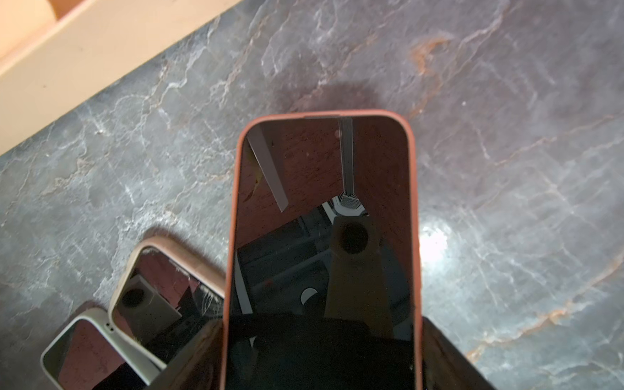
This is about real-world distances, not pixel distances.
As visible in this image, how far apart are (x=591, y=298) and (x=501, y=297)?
43 mm

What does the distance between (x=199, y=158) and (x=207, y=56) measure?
0.176ft

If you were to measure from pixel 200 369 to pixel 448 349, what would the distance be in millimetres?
78

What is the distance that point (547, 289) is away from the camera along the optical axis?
127mm

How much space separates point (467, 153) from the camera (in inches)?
4.85

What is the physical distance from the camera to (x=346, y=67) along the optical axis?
126mm

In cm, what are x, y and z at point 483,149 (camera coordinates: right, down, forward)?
(8.8, -2.1, 12.2)

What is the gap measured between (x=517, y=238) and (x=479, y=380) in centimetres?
9.7

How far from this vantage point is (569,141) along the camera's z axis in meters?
0.115

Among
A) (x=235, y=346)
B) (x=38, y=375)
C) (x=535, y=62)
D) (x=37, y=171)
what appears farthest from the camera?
(x=38, y=375)

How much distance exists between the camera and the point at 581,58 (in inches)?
4.28

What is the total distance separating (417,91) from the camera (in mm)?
122

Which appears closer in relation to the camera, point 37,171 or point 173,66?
point 173,66

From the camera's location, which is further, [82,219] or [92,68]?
[82,219]

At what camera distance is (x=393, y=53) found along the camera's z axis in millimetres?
121

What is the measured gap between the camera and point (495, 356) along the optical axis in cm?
13.8

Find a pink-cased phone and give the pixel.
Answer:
(323, 217)

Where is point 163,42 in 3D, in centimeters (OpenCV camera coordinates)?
(-7.3, -7.0, 12.1)
